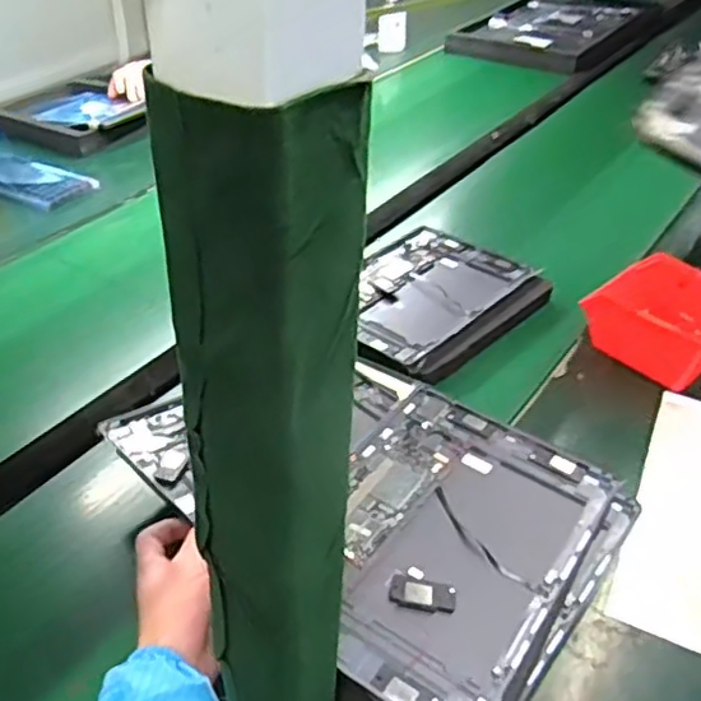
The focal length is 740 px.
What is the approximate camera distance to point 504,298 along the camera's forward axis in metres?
0.849

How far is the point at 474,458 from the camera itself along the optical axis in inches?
21.73

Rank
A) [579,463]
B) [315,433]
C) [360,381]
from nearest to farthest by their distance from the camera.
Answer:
[315,433] < [579,463] < [360,381]

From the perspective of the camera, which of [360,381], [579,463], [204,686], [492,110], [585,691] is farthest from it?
[492,110]

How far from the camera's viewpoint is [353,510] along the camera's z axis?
1.615ft

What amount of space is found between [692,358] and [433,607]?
44.2 cm

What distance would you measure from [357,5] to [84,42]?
0.066 metres

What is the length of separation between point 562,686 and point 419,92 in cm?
153.7

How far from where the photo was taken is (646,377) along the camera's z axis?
0.780 m

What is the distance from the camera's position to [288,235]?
0.198 metres

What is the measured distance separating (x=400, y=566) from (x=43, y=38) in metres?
0.372

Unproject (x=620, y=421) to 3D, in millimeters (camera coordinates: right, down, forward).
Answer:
(255, 72, 727)

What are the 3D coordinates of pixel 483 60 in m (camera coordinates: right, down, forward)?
(0.280, -0.617, 1.721)

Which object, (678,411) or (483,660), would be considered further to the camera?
(678,411)

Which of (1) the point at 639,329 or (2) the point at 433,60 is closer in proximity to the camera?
(1) the point at 639,329

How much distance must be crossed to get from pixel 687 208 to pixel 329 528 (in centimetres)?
95.1

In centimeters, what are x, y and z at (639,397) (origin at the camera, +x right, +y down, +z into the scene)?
(28.3, 5.1, 75.7)

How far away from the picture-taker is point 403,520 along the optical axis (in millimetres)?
491

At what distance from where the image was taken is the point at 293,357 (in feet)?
0.739

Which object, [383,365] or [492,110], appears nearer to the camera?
[383,365]

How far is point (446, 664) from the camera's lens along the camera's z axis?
16.09 inches

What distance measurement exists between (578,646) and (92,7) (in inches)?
19.79

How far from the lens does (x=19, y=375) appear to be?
2.831 ft
